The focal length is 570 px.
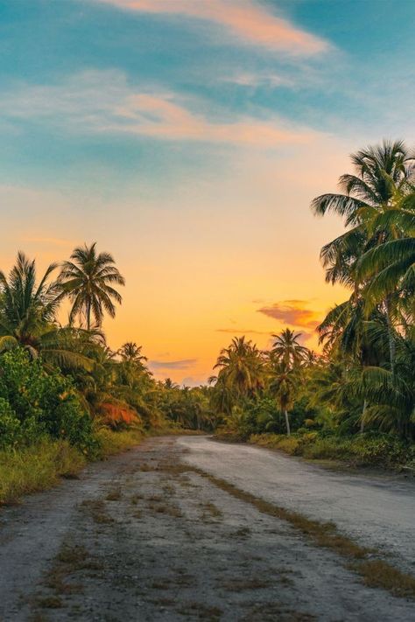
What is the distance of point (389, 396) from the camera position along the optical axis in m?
21.8

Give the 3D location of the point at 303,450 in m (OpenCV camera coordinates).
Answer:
(5.21, 7.62, 30.86)

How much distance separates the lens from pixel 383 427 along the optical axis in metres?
24.7

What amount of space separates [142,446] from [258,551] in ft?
112

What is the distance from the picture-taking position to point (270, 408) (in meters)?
49.1

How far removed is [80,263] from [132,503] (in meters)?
31.6

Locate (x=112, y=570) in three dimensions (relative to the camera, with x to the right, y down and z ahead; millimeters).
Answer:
(-997, 2730, 5957)

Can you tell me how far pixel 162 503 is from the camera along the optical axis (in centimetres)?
1141

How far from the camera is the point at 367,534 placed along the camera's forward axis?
27.1 feet

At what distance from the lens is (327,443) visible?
95.0ft

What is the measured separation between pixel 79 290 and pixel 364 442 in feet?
75.9

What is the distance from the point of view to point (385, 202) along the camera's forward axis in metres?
25.6

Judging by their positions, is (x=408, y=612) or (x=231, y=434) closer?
(x=408, y=612)

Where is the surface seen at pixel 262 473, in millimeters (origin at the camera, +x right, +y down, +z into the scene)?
(1880, 5596, 19500)

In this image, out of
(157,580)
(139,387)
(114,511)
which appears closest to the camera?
(157,580)

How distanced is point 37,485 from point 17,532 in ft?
17.8

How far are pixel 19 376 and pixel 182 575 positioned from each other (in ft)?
47.8

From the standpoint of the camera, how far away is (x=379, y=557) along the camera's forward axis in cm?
676

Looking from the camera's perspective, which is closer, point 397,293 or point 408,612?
point 408,612

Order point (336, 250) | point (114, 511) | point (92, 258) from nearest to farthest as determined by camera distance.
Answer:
point (114, 511) → point (336, 250) → point (92, 258)

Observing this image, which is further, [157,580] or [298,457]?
[298,457]

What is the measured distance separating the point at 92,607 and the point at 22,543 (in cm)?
299

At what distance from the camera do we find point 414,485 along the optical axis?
16438 millimetres
